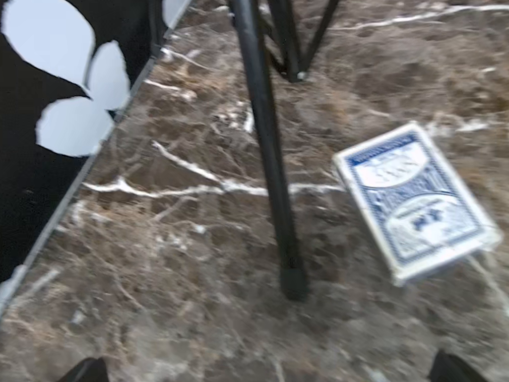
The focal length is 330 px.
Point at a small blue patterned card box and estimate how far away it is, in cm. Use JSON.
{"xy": [414, 206], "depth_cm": 21.3}
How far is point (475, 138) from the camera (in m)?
0.247
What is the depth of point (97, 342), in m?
0.234
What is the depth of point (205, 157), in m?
0.291
